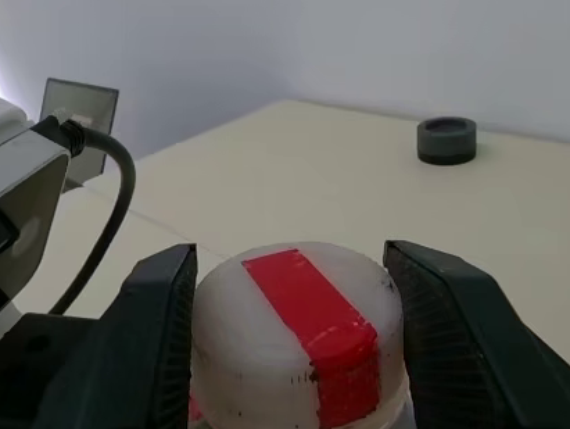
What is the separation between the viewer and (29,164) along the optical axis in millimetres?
100

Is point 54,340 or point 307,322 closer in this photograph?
point 307,322

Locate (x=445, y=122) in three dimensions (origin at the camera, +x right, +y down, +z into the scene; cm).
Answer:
(18.0, -10.3, 63.4)

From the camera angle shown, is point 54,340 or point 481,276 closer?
point 481,276

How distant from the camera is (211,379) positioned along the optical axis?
0.09 meters

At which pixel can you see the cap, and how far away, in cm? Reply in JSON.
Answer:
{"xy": [297, 349], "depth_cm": 8.4}

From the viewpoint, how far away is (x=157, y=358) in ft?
0.21

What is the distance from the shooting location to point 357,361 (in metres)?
0.08

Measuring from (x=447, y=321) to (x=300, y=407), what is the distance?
0.03 meters

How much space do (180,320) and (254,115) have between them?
0.75 m

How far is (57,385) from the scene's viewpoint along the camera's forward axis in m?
0.06

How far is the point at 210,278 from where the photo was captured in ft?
0.33

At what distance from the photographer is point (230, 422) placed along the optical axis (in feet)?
0.30

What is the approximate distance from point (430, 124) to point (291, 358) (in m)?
0.59

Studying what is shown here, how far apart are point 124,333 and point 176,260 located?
2.4cm

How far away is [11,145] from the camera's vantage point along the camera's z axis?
10.1 cm

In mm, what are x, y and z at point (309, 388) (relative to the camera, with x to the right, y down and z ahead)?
(4, 26, 84)
